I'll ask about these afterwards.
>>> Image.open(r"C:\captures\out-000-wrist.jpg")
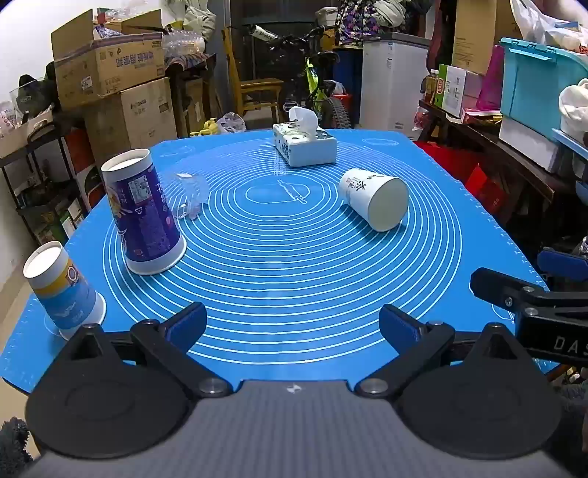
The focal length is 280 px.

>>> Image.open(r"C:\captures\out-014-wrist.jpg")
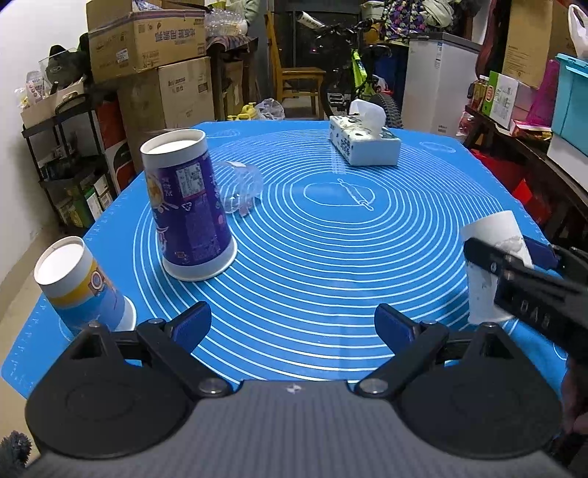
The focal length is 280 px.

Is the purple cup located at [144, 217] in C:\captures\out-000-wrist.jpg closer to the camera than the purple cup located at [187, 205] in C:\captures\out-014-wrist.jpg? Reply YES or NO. NO
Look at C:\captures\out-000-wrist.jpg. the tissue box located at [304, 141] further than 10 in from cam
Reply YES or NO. YES
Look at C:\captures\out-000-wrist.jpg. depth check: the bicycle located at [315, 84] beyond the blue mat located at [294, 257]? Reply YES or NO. YES
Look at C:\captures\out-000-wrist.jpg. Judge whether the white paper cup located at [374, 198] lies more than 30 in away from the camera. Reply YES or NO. NO
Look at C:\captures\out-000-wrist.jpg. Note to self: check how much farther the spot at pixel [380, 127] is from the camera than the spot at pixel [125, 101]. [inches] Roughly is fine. 29 in
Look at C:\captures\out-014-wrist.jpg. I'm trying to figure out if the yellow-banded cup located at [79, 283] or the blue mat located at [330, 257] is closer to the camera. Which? The yellow-banded cup
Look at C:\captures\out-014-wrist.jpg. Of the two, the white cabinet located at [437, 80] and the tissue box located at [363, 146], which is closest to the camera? The tissue box
